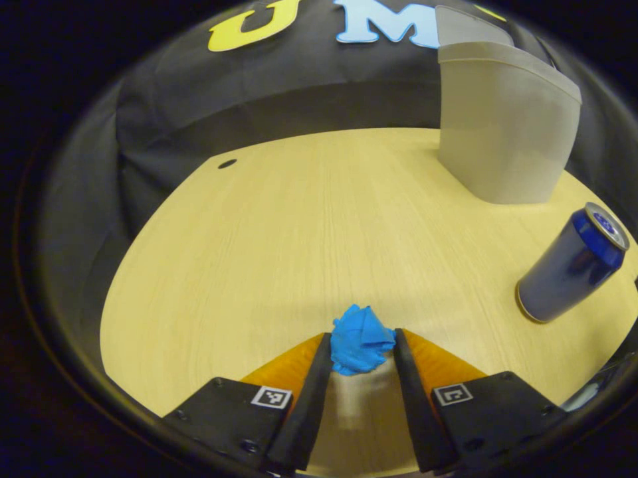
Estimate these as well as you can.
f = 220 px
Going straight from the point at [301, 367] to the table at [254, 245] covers 7.6 inches.
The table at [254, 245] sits 10.3 inches from the camera.
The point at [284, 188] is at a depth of 14.1 inches.
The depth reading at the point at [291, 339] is 6.4 inches.
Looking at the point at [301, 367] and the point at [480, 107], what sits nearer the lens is the point at [301, 367].
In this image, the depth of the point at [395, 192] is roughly 11.6 inches.
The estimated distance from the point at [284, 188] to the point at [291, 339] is 10.9 inches.
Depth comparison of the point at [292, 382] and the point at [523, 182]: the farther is the point at [523, 182].
